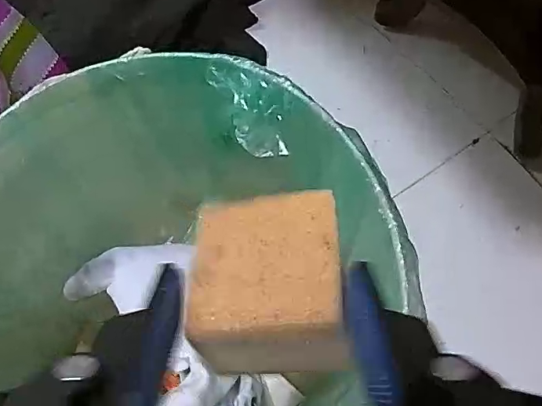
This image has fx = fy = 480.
Is the bin @ (16, 214) more or less of a hazard to an arm working on the left side of the view than to one on the right?
1: less
2: more
2
Would swinging the camera right bring the bin @ (16, 214) closer to the middle of the image?
1: yes
2: no
2
